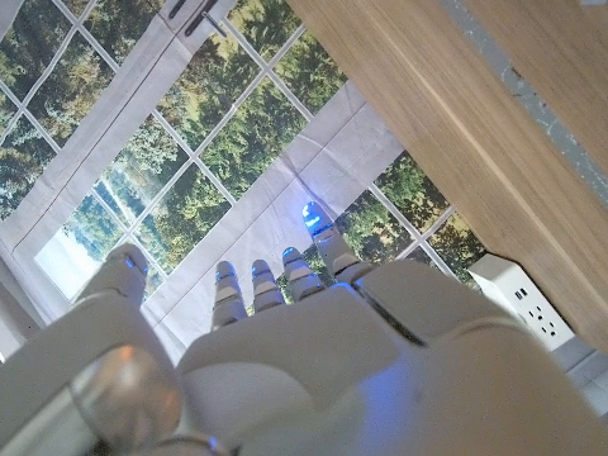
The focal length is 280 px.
(1) How far away from the viewer does the surface at (371,91) sit? No need to be exact. Don't use digits.
Solution: Forty centimetres.
(2) Compared with the surface at (433,63), is the surface at (348,194) closer to the camera? Return a boolean.
Solution: False
(3) Would you say the surface at (509,250) sits under 20 centimetres away from the camera? Return a boolean.
Solution: False
